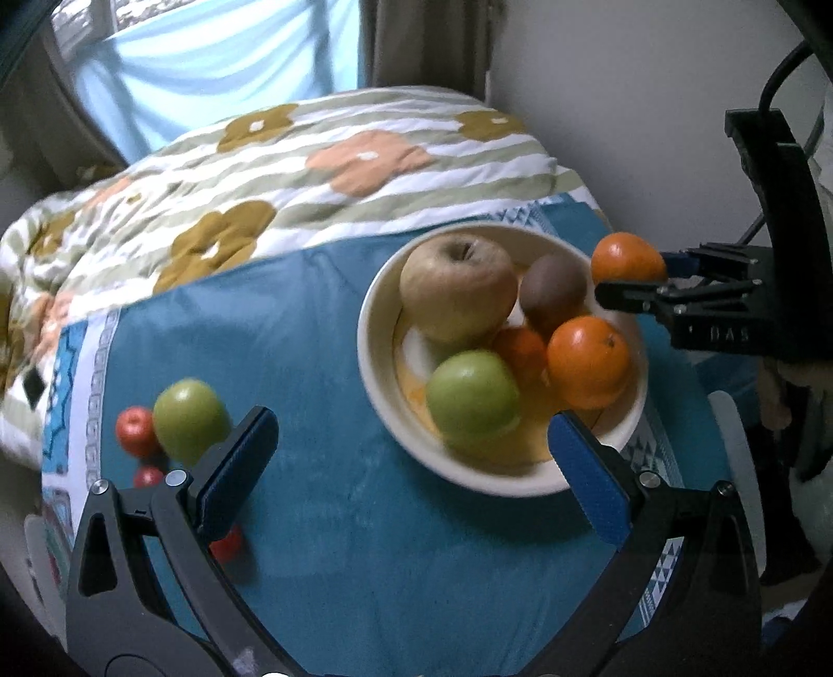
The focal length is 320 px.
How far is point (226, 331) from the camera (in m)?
0.221
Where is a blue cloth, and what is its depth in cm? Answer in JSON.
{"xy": [374, 567], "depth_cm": 14.0}
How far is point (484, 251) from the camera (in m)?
0.183
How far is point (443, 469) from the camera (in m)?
0.145
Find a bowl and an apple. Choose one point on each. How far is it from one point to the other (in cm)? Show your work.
Bowl: pixel (614, 426), depth: about 16.5 cm
Apple: pixel (458, 280), depth: about 16.8 cm
Offset across the image: about 13.5 cm
Depth offset = 16.8 - 16.5 = 0.3 cm
Total distance = sqrt(offset across the image^2 + depth offset^2) = sqrt(13.5^2 + 0.3^2) = 13.5 cm
